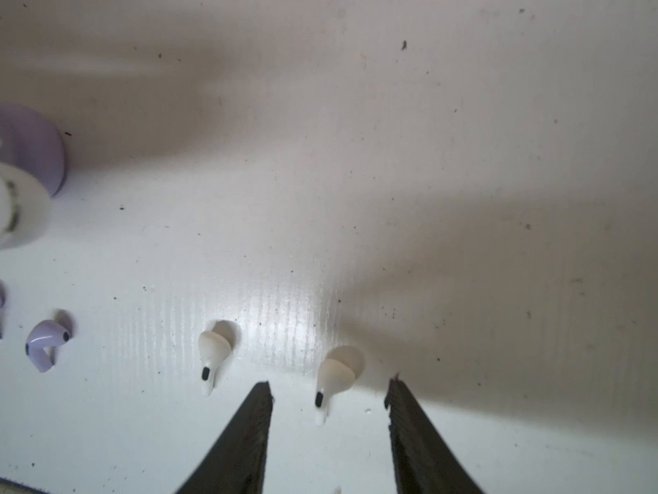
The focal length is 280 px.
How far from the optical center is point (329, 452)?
0.137 metres

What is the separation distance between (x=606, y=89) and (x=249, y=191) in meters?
0.143

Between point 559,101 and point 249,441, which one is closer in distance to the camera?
point 249,441

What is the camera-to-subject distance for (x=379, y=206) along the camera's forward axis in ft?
0.388

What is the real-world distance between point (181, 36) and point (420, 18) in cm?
10.6

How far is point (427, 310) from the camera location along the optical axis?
0.120m

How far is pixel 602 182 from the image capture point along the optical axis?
0.103 metres

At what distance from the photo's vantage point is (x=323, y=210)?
123 mm

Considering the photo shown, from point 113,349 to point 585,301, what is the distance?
0.738 feet

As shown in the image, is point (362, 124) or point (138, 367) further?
point (138, 367)

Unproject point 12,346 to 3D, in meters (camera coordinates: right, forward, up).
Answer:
(-0.191, 0.168, -0.055)

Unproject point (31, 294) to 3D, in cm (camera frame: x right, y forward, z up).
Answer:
(-17.2, 16.1, -2.6)

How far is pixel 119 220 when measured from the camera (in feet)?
0.468

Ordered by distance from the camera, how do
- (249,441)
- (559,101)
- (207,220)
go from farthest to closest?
1. (207,220)
2. (559,101)
3. (249,441)

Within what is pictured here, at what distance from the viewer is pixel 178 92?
129mm

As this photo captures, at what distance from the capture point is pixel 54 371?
0.163 metres

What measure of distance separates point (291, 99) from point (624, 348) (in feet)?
0.533
